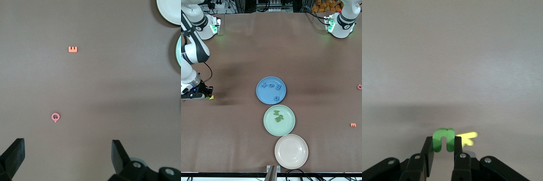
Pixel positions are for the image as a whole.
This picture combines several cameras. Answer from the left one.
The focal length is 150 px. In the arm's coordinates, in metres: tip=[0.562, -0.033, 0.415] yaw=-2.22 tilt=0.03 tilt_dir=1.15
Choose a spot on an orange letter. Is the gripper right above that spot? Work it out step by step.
Orange letter: pixel (73, 49)
Spot straight below the gripper: (78, 96)
Gap right in the image ≈ -0.014 m
Gap up in the image ≈ 0.180 m
Image right, in the arm's axes = (cos(yaw), sin(yaw)) = (cos(-2.22), sin(-2.22)) = (-0.605, -0.797)
Image up, in the arm's axes = (-sin(yaw), cos(yaw)) = (0.797, -0.605)
Move = gap right * image right + gap up * image up = -0.014 * (-0.605, -0.797) + 0.180 * (0.797, -0.605) = (0.152, -0.098) m
Target = tip + move = (0.562, -0.033) + (0.152, -0.098) = (0.714, -0.131) m
Distance to move = sqrt(0.152^2 + (-0.098)^2) = 0.181 m
Lined up (within 0.02 m)? 0.181 >= 0.02, so no
